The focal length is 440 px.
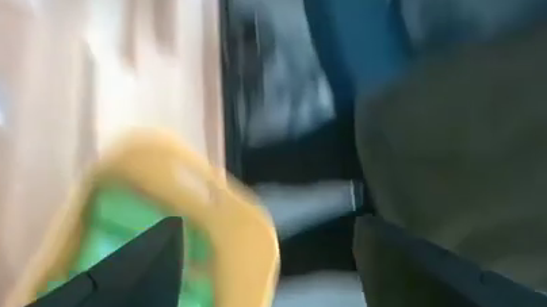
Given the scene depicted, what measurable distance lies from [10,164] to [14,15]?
11.2 cm

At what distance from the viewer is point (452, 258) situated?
8.3 centimetres

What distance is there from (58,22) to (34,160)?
114 millimetres

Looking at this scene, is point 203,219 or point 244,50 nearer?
point 203,219

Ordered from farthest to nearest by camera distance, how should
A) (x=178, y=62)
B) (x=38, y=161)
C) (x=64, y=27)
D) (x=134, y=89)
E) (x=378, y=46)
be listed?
(x=378, y=46), (x=178, y=62), (x=134, y=89), (x=64, y=27), (x=38, y=161)

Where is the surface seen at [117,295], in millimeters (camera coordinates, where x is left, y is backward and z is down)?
(23, -64, 21)

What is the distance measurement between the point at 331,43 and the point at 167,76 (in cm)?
91.7

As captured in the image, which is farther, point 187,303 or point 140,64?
point 140,64

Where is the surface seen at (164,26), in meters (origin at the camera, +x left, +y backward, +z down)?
(0.102, -0.402, -0.119)

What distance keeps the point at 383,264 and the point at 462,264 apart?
0.016m

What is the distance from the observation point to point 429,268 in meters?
0.078

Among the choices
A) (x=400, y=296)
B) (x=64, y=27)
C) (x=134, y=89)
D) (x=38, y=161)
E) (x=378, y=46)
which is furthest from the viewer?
(x=378, y=46)

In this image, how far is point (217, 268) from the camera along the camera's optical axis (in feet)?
1.109

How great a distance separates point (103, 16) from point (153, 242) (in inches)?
12.74

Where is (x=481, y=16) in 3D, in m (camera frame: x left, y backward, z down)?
(-0.666, -1.469, -0.442)

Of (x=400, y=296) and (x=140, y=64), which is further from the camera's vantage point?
(x=140, y=64)

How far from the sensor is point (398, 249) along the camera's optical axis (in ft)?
0.286

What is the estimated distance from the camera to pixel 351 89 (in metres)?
1.212

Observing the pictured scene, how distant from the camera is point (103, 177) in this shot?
269mm

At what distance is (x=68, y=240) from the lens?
10.05 inches

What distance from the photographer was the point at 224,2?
474 mm

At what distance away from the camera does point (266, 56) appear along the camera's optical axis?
42.0 cm

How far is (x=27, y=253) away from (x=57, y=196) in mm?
42
